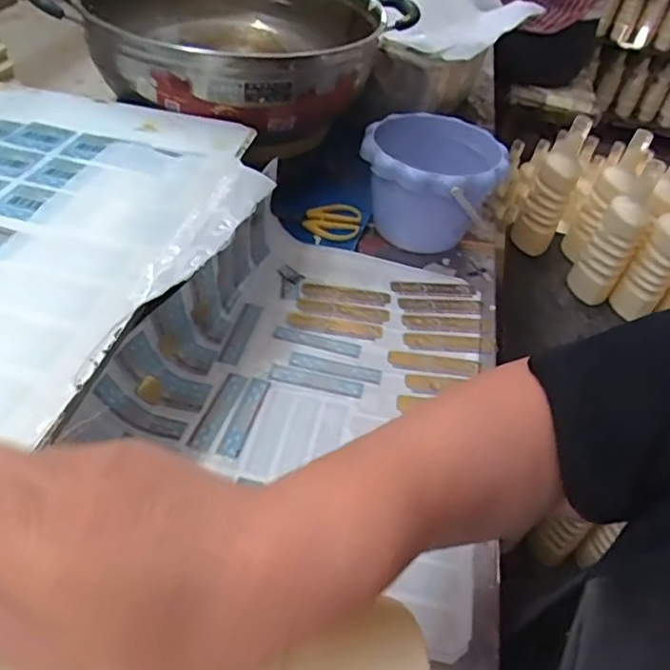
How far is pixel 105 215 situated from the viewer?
1.519 ft

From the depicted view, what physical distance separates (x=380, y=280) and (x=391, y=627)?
428mm

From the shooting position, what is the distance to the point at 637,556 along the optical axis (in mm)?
284

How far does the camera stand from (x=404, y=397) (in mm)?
534

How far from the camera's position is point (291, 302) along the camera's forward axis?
2.009ft

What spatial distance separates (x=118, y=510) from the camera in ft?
0.601

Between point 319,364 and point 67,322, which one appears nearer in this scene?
point 67,322

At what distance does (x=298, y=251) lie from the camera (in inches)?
26.55

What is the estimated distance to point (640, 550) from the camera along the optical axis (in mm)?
283

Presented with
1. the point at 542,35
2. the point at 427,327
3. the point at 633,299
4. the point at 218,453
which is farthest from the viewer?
the point at 542,35

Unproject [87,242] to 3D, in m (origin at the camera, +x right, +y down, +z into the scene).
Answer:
(-0.179, -0.067, 0.439)

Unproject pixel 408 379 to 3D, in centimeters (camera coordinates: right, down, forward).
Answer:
(6.7, 4.0, 55.4)

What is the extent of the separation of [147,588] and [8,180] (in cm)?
42.8

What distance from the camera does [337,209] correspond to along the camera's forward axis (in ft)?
2.357

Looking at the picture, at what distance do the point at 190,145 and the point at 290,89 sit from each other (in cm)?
11.1

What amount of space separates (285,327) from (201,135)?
198 mm

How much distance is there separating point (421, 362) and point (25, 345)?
0.338 m

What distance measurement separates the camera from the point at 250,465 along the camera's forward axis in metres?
0.473

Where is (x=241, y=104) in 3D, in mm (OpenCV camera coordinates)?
(-89, -220, 581)

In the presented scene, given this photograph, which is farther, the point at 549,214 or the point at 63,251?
the point at 549,214

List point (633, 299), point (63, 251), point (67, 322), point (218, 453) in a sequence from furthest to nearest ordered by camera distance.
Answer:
point (633, 299) → point (218, 453) → point (63, 251) → point (67, 322)

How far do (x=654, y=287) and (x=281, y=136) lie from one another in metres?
0.717

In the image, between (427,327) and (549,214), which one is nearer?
(427,327)
